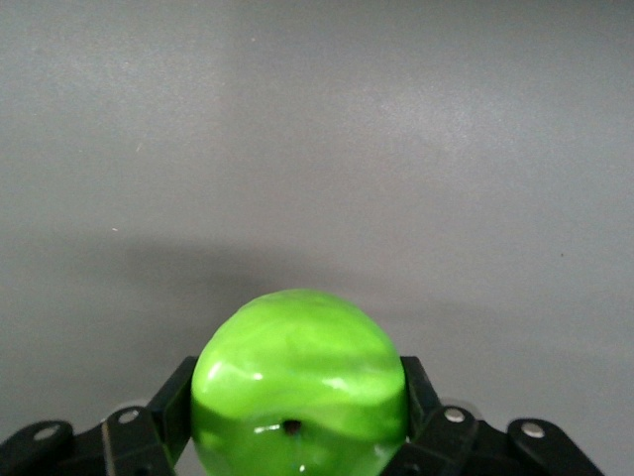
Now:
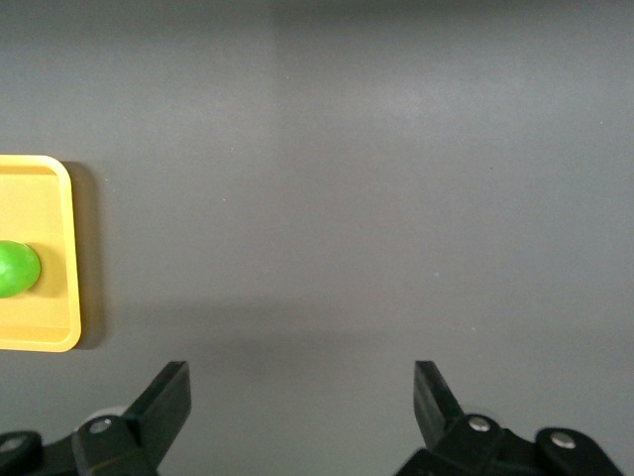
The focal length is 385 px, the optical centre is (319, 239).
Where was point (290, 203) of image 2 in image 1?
[230, 256]
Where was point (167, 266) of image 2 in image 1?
[6, 323]
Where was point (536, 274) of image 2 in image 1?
[595, 423]
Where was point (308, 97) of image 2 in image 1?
[288, 82]
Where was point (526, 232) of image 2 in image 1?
[594, 360]
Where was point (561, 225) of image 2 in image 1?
out of view
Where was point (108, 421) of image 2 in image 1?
on the gripper
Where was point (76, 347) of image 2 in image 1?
out of view
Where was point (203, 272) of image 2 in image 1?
[68, 342]
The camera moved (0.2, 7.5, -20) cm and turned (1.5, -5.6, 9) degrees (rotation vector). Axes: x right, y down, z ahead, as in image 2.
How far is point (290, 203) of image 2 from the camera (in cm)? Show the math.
In image 1: (230, 256)
Lens distortion: small
Without the rotation = (230, 256) rotated by (-1.5, 5.6, -9) degrees = (273, 276)
Parallax in y = 276 - 203 = 73 px
Pixels from centre = 276 - 239 = 37 px
Depth = (focal length * move down - pixels from centre * move ahead) / parallax = (385 * 7.5 - 37 * (-20)) / 73 = (2887.5 - (-740)) / 73 = 3627.5 / 73 = 49.7 cm
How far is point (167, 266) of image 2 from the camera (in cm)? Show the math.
In image 1: (6, 323)
Lens distortion: small
Without the rotation = (6, 323) rotated by (-1.5, 5.6, -9) degrees = (78, 370)
Parallax in y = 370 - 266 = 104 px
Pixels from centre = 370 - 239 = 131 px
Depth = (focal length * move down - pixels from centre * move ahead) / parallax = (385 * 7.5 - 131 * (-20)) / 104 = (2887.5 - (-2620)) / 104 = 5507.5 / 104 = 53.0 cm
